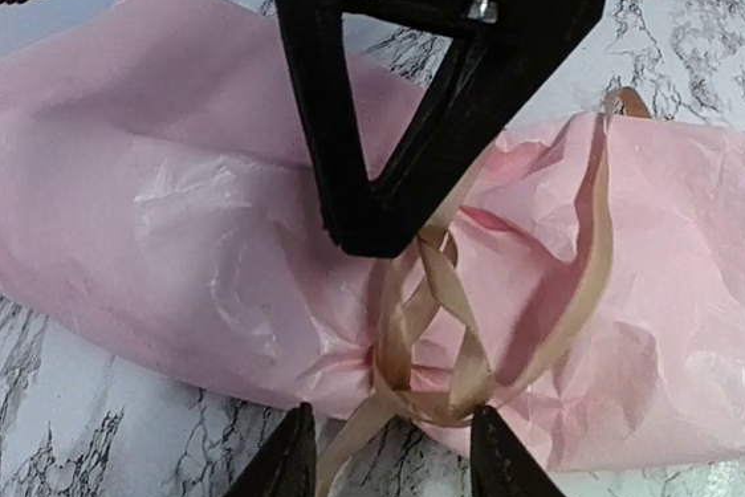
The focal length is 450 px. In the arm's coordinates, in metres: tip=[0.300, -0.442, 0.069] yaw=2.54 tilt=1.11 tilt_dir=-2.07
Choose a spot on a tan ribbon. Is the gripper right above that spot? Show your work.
Tan ribbon: at (393, 363)
Spot straight below the gripper: (427, 450)
Error right in the image: about -0.003 m
Error up in the image: about 0.020 m
Image right, in the arm's axes = (cos(yaw), sin(yaw)) = (cos(2.54), sin(2.54)) = (-0.824, 0.566)
Image up, in the arm's axes = (-sin(yaw), cos(yaw)) = (-0.566, -0.824)
Move = error right * image right + error up * image up = -0.003 * (-0.824, 0.566) + 0.020 * (-0.566, -0.824) = (-0.009, -0.018) m
Goal = tip + move = (0.300, -0.442) + (-0.009, -0.018) = (0.291, -0.460) m
Distance to move = sqrt((-0.009)^2 + (-0.018)^2) = 0.02012 m
Lined up (within 0.02 m)? 0.02012 >= 0.02, so no
